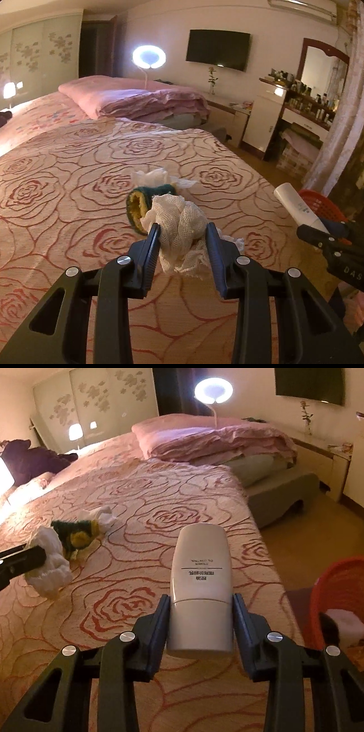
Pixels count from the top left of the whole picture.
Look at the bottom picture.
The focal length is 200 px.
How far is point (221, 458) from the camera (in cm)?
88.5
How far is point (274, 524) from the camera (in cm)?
117.9
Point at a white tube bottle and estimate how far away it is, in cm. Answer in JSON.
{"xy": [200, 578], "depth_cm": 11.9}
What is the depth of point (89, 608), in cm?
15.9
